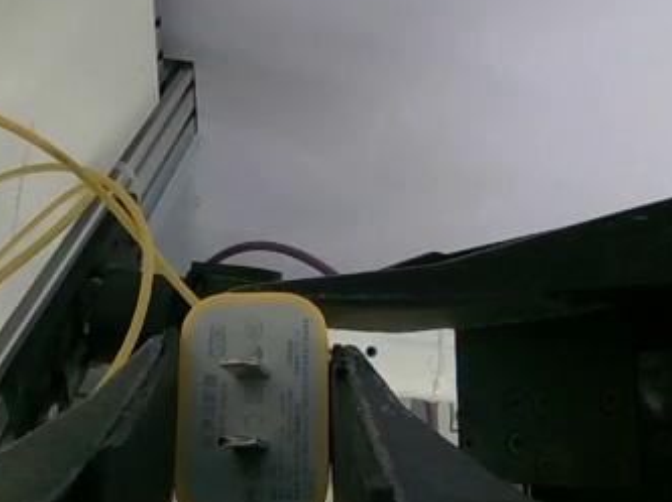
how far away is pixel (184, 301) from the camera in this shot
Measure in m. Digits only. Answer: 0.481
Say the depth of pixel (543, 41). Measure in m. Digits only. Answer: 0.662
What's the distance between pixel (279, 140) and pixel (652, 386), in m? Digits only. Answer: 0.603
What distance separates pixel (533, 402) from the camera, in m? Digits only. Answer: 0.196
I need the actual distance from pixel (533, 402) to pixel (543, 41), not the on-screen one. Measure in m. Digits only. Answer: 0.526
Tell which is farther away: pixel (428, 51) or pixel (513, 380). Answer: pixel (428, 51)
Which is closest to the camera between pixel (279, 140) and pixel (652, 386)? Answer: pixel (652, 386)
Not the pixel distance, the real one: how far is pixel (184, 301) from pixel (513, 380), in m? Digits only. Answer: 0.312
